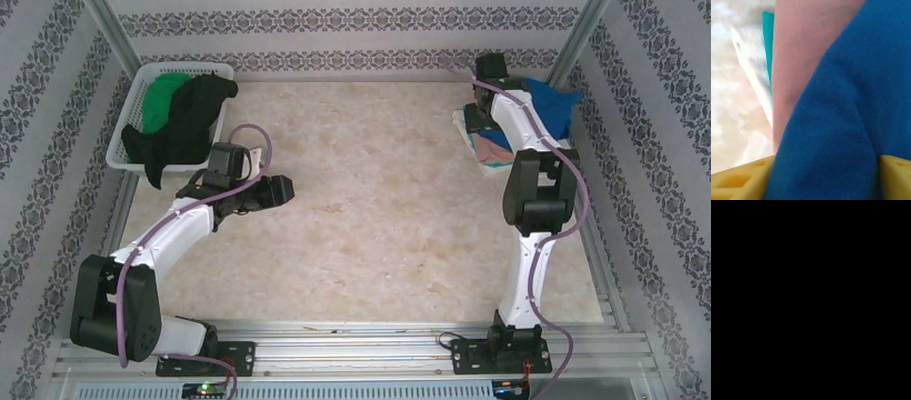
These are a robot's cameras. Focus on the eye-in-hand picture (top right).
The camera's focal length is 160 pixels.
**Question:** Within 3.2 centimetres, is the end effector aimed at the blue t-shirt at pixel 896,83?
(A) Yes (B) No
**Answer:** B

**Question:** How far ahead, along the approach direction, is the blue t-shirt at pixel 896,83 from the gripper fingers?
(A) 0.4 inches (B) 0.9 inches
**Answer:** B

